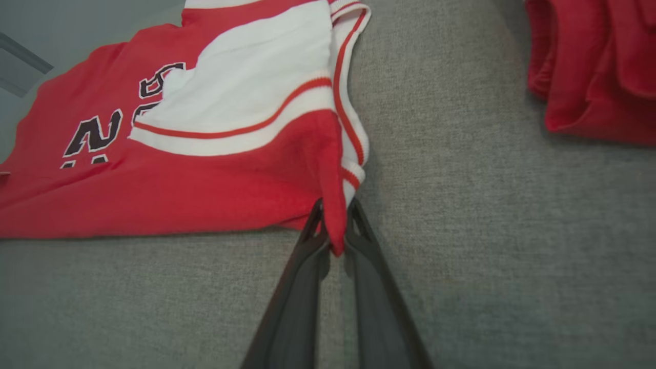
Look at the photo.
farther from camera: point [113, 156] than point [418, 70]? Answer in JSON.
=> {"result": true}
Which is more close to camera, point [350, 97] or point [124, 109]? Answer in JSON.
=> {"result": "point [350, 97]"}
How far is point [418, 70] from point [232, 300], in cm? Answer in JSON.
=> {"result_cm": 15}
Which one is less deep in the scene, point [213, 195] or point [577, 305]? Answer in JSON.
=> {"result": "point [577, 305]"}
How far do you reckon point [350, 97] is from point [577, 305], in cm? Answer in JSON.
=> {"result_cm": 13}
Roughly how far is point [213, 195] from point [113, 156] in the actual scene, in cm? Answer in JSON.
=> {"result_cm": 11}
